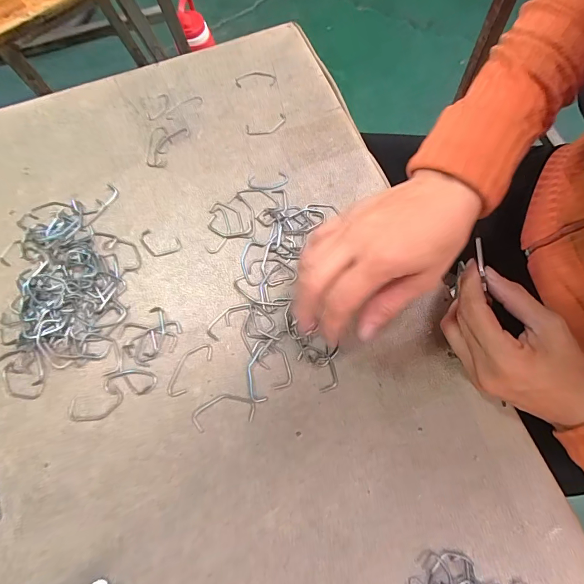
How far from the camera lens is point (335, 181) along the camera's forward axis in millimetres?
346

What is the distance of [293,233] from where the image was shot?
1.100 feet

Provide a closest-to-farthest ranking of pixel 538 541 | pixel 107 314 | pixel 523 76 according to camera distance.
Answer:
pixel 523 76 → pixel 538 541 → pixel 107 314

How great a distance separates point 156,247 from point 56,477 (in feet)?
0.57

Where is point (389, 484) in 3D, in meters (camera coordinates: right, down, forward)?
(0.071, 0.131, 0.282)

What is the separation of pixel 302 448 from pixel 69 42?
1258mm

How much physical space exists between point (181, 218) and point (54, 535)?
236 mm

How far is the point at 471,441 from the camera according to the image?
27.9cm

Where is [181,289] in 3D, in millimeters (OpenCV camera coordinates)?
(-87, -6, 335)

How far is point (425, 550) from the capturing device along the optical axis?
270 millimetres

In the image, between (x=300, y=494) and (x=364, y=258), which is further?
(x=300, y=494)

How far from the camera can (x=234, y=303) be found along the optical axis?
12.84 inches

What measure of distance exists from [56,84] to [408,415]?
1.74 metres

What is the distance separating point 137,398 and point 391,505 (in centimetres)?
19.8

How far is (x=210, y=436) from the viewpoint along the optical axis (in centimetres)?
30.5

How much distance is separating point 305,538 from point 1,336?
272 millimetres

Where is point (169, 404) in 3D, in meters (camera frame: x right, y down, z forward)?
(-0.086, 0.079, 0.314)

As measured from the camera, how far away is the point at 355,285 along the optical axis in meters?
0.23

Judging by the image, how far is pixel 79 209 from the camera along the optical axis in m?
0.36

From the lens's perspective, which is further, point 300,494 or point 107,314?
point 107,314

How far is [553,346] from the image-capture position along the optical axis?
23.5 centimetres

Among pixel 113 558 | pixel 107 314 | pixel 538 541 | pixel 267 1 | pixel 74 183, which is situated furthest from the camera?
pixel 267 1
